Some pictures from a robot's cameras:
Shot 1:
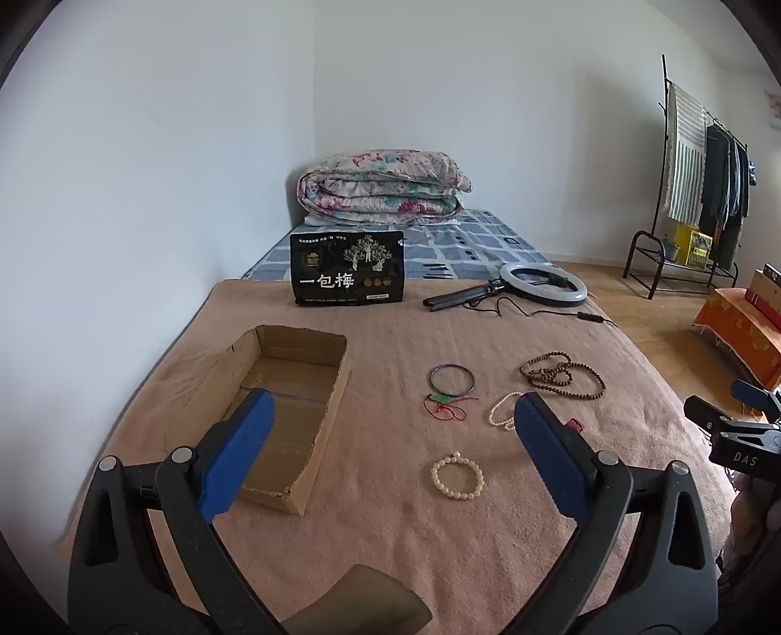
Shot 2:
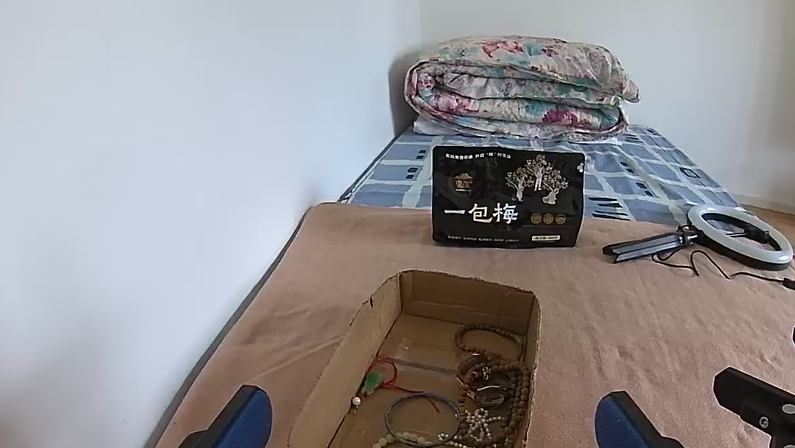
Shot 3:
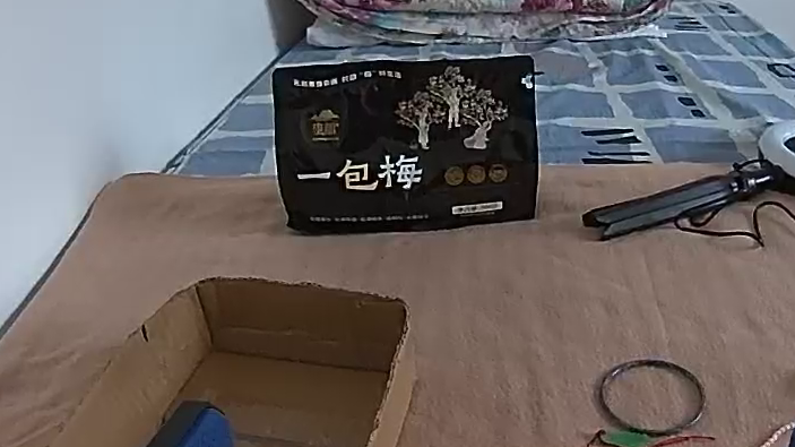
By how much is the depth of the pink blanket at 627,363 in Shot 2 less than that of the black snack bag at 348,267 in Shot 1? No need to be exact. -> 19 cm
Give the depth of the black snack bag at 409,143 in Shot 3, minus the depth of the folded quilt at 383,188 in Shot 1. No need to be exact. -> -58 cm
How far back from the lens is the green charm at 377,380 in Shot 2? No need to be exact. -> 40 cm
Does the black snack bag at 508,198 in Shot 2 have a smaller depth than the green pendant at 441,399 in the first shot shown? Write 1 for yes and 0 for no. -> 0
